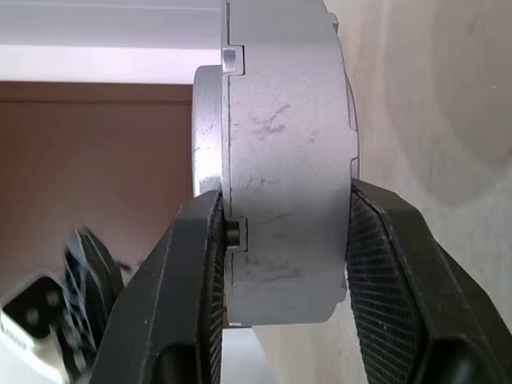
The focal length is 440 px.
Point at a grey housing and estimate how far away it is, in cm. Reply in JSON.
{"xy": [276, 146], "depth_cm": 8.9}
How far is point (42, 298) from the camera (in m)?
0.30
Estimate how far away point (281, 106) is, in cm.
9.2
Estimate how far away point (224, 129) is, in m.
0.09
